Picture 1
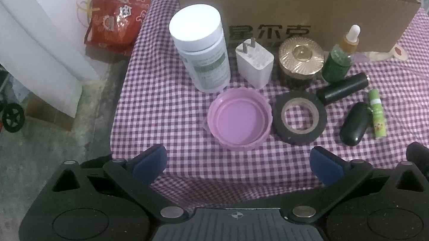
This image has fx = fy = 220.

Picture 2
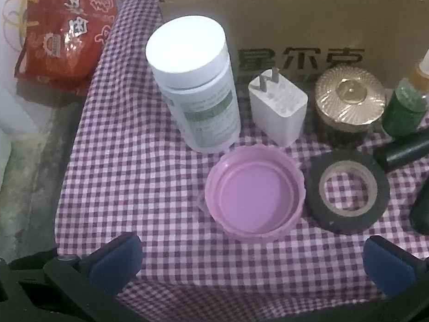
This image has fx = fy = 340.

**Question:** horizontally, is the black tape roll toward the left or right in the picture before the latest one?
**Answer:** right

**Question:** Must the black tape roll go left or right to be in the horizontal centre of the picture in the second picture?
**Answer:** left

